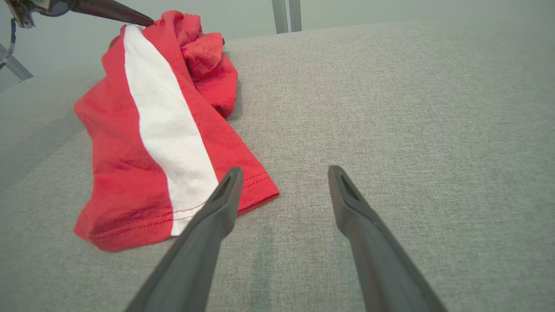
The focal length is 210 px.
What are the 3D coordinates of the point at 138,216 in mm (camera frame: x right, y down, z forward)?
(-98, 43, 148)

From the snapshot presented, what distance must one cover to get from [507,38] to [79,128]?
0.55 metres

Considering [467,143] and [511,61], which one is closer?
[467,143]

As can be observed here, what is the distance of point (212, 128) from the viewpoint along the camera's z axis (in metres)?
0.17

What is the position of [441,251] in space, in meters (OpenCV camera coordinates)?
(0.099, 0.058, 0.127)

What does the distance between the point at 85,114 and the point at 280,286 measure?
0.21m

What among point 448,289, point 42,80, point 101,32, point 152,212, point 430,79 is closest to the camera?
point 448,289

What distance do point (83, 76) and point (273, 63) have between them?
33.2cm

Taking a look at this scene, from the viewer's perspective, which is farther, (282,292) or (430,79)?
(430,79)

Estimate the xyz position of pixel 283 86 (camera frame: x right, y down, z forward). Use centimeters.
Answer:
(0.7, -7.8, 24.0)

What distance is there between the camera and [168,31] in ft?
0.67

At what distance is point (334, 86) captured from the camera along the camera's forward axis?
0.748ft

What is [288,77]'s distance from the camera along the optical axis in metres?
0.25

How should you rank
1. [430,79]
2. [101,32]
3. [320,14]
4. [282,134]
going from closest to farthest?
[282,134], [430,79], [320,14], [101,32]

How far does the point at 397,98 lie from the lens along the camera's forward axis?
206 mm

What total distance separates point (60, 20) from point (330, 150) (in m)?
0.95

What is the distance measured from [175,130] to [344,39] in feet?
0.89

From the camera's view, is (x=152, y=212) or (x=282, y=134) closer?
(x=152, y=212)

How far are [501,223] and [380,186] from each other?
0.249 ft

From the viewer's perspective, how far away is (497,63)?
226 mm

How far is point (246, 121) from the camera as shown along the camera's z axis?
209mm

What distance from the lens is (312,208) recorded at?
0.15 m

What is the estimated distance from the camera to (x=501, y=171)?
5.89 inches
